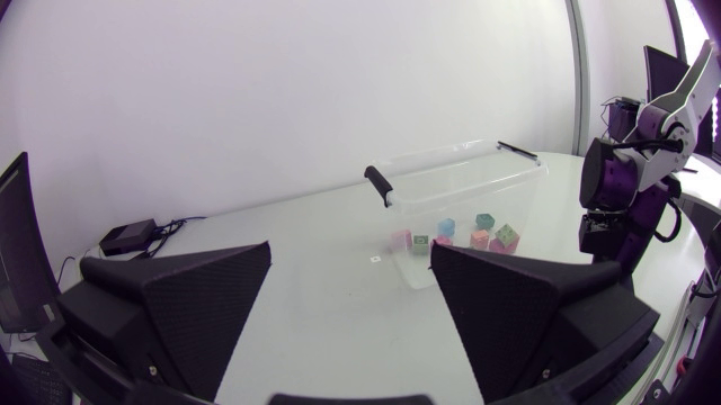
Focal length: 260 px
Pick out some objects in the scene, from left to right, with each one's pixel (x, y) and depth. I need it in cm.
1. green cube: [420, 243]; 34.6 cm
2. blue cube: [446, 227]; 33.5 cm
3. clear plastic bin: [478, 195]; 30.0 cm
4. pink cube: [479, 240]; 36.7 cm
5. green cube: [486, 222]; 35.0 cm
6. pink cube: [496, 245]; 38.6 cm
7. green cube: [506, 234]; 38.0 cm

